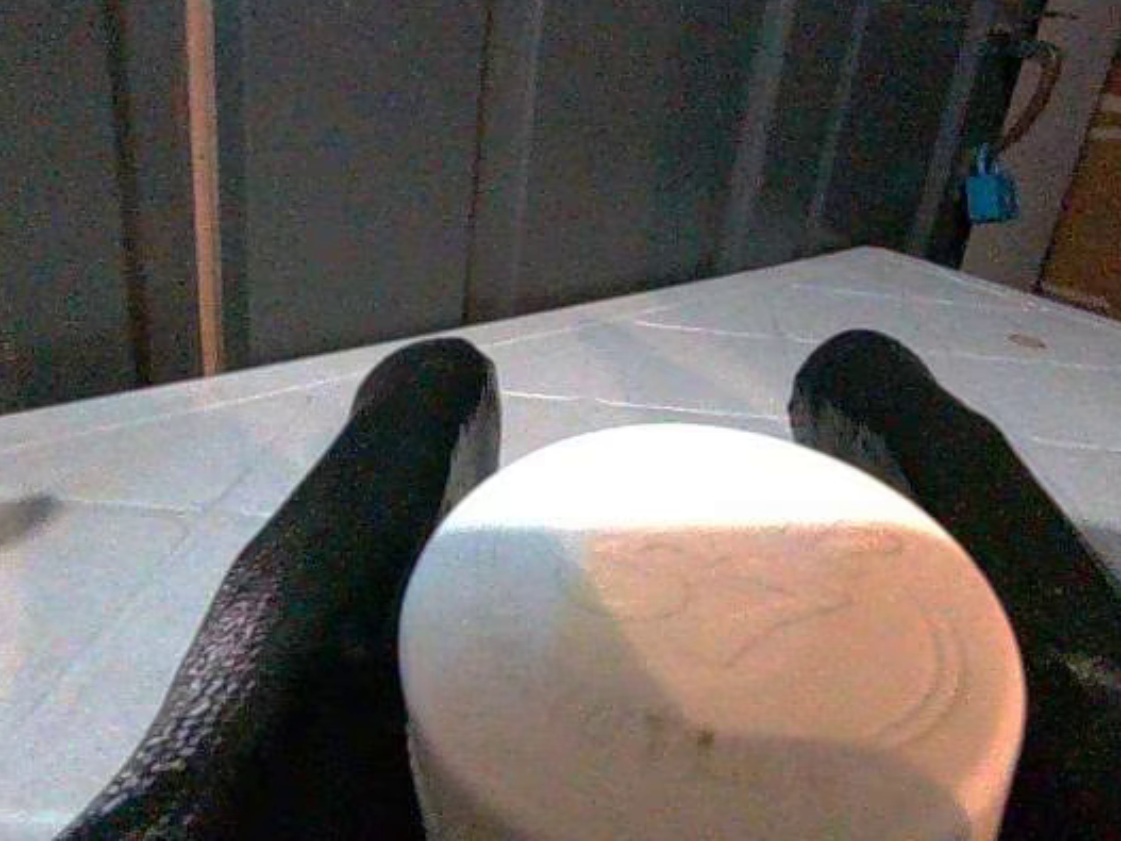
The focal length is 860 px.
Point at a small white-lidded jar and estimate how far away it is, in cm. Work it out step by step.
Pixel: (711, 624)
Edge pixels: (400, 632), (1013, 632)
Size in the image = 1013 - 400 = 613 px
Actual size ≈ 4.1 cm
Distance from the camera = focal length · actual size / size in the image = 860 · 4.1 / 613 = 5.8 cm
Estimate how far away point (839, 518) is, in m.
0.063
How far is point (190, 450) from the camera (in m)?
0.316
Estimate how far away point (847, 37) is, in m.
0.639
